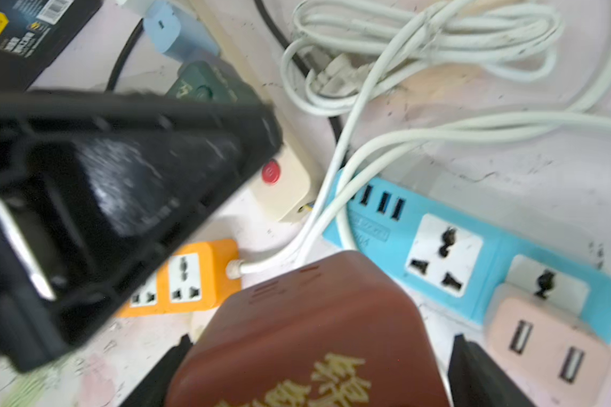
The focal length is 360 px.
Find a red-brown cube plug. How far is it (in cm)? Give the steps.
Pixel: (311, 377)
Edge pixels: (178, 368), (438, 368)
Apparent size = 438 - 178 = 260 px
True size ≈ 5.2 cm
Depth = focal length × true size / apparent size = 360 × 5.2 / 260 = 7.2 cm
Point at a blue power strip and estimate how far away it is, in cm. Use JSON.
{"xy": [499, 259], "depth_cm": 19.0}
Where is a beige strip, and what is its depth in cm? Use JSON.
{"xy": [283, 184], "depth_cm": 25.8}
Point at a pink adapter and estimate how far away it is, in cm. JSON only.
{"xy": [551, 344], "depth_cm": 13.9}
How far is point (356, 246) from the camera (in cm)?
22.3
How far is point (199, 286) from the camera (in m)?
0.28
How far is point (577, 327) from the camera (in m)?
0.14
